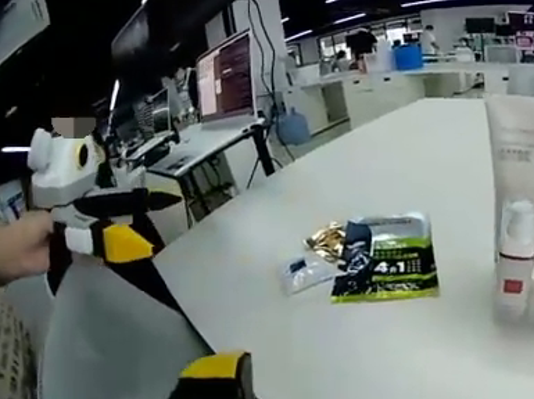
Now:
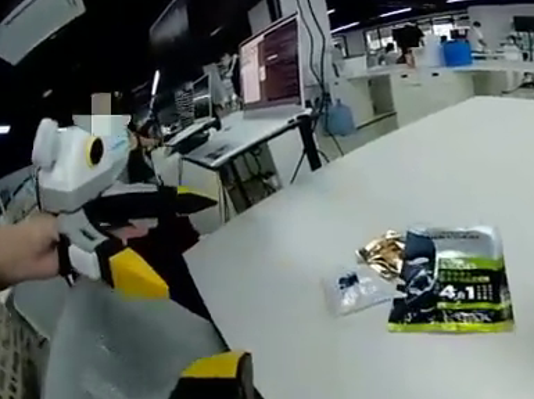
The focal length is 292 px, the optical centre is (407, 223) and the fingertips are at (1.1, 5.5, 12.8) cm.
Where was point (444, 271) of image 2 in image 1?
[379, 251]
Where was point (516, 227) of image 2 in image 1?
[447, 212]
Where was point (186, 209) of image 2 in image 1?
[158, 206]
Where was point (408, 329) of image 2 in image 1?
[347, 299]
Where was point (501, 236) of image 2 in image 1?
[430, 219]
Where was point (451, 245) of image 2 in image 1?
[386, 230]
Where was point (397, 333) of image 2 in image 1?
[338, 304]
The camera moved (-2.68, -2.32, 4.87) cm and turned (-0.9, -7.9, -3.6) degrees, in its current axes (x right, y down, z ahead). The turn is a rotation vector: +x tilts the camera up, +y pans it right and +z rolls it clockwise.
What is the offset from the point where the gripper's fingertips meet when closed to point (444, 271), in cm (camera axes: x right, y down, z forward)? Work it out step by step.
Match in image 1: (379, 251)
Lens distortion: too large to triangulate
Depth by eye ≈ 31.0 cm
Right of the camera = (x - centre x) × depth / focal length = (444 - 407) × 31.0 / 292 = 3.9 cm
Down from the camera = (y - centre y) × depth / focal length = (271 - 223) × 31.0 / 292 = 5.1 cm
From the fingertips = (right, down, depth) - fingertips = (3.9, 5.1, 31.0) - (1.1, 5.5, 12.8) = (2.8, -0.4, 18.2) cm
If I closed now, would that point be between the fingertips? no
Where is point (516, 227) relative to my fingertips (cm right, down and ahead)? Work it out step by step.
Match in image 1: (447, 212)
Lens distortion: too large to triangulate
Depth by eye ≈ 35.8 cm
Right of the camera ≈ 14.0 cm
Down from the camera ≈ 0.5 cm
From the fingertips = (right, down, depth) - fingertips = (14.0, 0.5, 35.8) - (1.1, 5.5, 12.8) = (12.9, -5.0, 23.0) cm
If I closed now, would that point be between the fingertips? no
